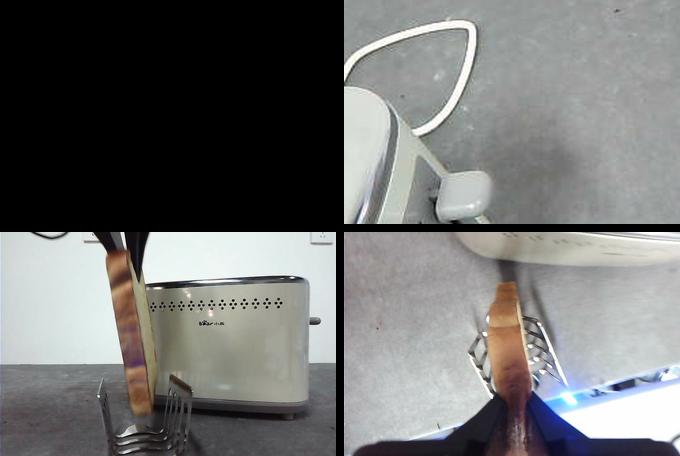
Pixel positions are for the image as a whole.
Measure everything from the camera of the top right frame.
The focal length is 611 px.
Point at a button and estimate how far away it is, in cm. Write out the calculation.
Location: (464, 194)
Endpoints: (437, 196), (491, 196)
Size in pixels = 491 - 437 = 54 px
True size ≈ 2.9 cm
Depth = focal length × true size / size in pixels = 611 × 2.9 / 54 = 32.8 cm
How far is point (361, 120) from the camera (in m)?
0.307
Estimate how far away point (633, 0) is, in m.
0.577
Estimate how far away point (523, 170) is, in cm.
49.3
